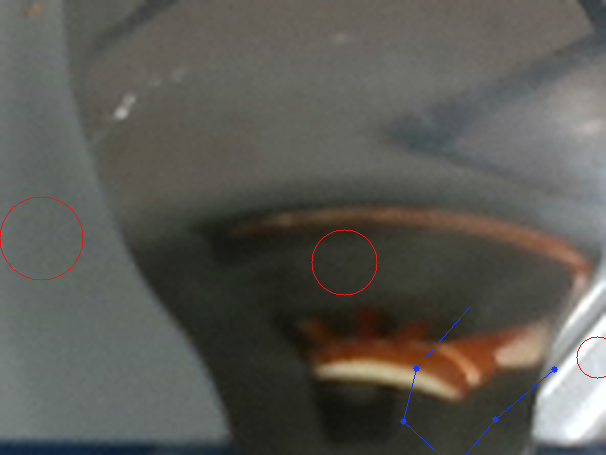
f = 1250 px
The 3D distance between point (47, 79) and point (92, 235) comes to 2.2 centimeters.
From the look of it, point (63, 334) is 15.8 centimeters from the camera.
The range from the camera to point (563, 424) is 15.2 centimeters.
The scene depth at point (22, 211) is 16.2 centimeters.
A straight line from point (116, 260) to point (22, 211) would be 1.4 centimeters long.
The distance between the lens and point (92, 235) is 16.1 centimeters.
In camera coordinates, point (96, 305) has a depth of 15.8 centimeters.
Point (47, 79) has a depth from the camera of 16.7 centimeters.
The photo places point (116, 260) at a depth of 16.0 centimeters.
